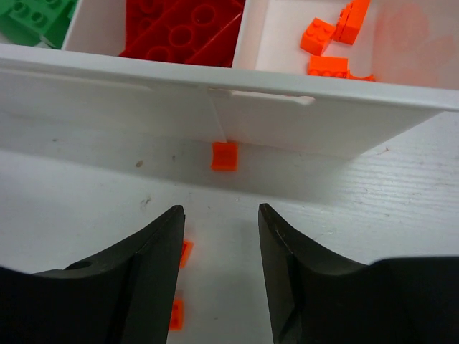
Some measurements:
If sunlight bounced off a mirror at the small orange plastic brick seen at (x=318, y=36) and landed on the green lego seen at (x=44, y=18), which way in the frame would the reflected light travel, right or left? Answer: Left
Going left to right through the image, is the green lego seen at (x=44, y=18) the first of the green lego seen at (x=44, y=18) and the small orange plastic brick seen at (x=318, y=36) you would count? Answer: Yes
